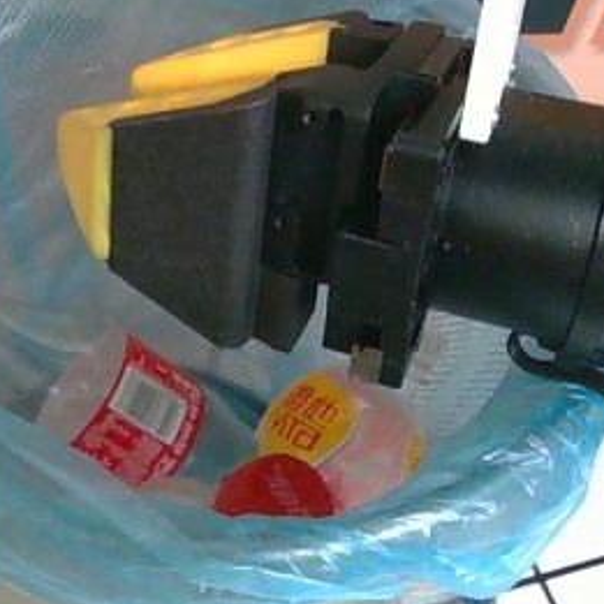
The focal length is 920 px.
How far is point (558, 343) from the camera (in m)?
0.208
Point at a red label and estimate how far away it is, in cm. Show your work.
Pixel: (140, 433)
Endpoints: (106, 397), (194, 445)
Size in pixels = sqrt((194 - 106)^2 + (445 - 397)^2) = 100 px
Physical size ≈ 4.2 cm
Depth = focal length * physical size / size in pixels = 920 * 4.2 / 100 = 38.6 cm
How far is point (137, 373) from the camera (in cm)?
38.1
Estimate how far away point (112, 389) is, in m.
0.376
